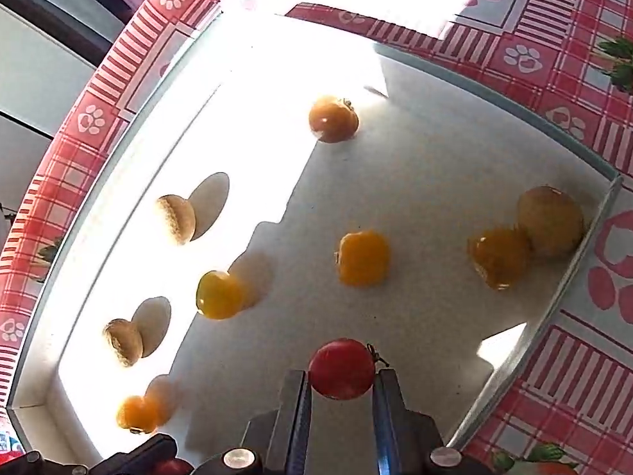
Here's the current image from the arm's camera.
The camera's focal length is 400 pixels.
For the bright red tomato, the width is 2.1 cm.
As far as I can tell, the bright red tomato is 11.6 cm from the camera.
